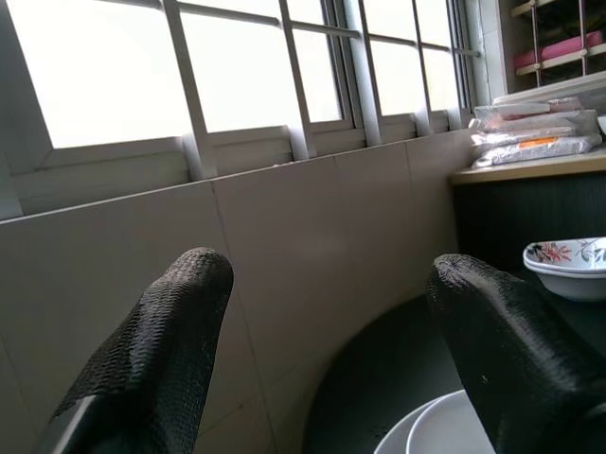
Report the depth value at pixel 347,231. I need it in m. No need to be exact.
Pixel 347,231 sits about 0.54 meters away.
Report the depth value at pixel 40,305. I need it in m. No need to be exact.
Pixel 40,305 sits about 0.28 meters away.
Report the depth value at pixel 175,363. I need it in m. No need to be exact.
Pixel 175,363 sits about 0.06 meters away.
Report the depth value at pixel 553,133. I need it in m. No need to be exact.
Pixel 553,133 sits about 0.73 meters away.
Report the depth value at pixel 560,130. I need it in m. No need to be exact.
Pixel 560,130 sits about 0.73 meters away.
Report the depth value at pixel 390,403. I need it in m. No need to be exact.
Pixel 390,403 sits about 0.39 meters away.
